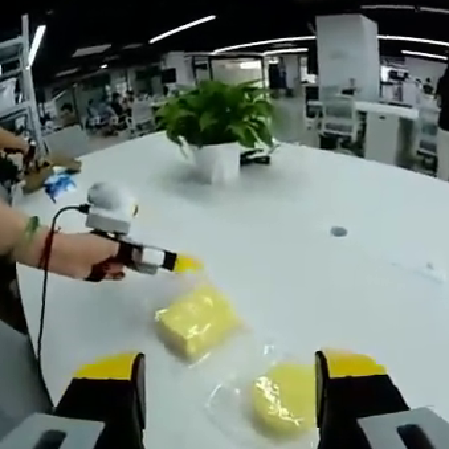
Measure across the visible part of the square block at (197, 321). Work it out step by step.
Real size ≈ 8.6 cm
Endpoints: (181, 297), (215, 348)
Size in the image = √((215 - 181)² + (348 - 297)²) = 61 px
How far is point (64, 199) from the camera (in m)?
0.949
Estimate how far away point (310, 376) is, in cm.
26.2
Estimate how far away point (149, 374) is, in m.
0.324
